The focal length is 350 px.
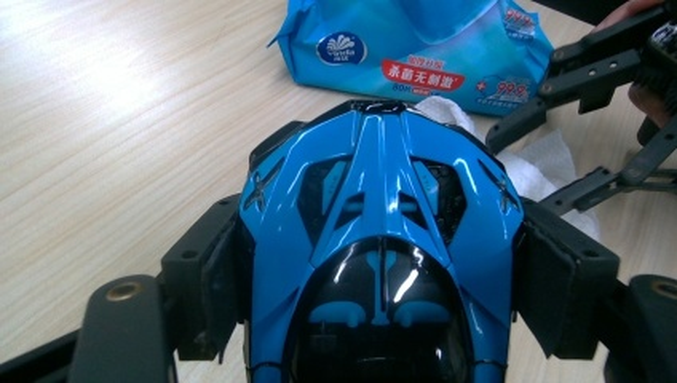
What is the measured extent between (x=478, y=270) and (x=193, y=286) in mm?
58

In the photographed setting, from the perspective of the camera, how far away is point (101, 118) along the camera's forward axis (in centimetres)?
23.1

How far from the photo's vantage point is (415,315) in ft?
0.23

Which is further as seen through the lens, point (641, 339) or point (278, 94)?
point (278, 94)

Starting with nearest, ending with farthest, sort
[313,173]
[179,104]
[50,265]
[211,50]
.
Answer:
[313,173] < [50,265] < [179,104] < [211,50]

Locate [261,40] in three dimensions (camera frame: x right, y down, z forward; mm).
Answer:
(-68, -132, 301)

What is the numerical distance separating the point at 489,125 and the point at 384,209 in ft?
0.77

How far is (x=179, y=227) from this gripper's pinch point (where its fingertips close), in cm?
12.7

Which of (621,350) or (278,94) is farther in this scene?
(278,94)

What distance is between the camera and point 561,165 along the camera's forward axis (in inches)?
9.54

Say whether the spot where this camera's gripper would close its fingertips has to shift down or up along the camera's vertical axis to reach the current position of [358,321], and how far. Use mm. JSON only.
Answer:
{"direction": "down", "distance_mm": 19}

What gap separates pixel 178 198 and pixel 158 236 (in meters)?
0.03

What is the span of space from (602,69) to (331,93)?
0.17 m

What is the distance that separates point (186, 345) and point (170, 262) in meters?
0.02

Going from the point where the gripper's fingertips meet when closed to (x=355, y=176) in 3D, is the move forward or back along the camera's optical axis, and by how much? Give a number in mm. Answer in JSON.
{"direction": "back", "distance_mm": 39}

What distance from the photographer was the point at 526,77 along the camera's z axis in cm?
24.7

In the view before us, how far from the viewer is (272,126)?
0.24m

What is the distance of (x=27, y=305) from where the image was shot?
0.16 metres

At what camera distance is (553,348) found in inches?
2.82

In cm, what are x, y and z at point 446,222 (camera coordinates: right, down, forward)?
(2.3, 0.7, 7.5)

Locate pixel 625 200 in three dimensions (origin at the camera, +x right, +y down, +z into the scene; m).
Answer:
(0.203, 0.006, 0.243)

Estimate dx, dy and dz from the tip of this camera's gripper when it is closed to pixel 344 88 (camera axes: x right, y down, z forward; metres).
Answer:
(-0.006, -0.087, 0.153)

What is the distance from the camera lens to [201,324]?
0.07 metres

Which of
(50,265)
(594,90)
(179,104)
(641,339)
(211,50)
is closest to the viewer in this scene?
(641,339)

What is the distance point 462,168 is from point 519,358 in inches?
5.74

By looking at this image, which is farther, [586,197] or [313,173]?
[586,197]

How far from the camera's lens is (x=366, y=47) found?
0.24 metres
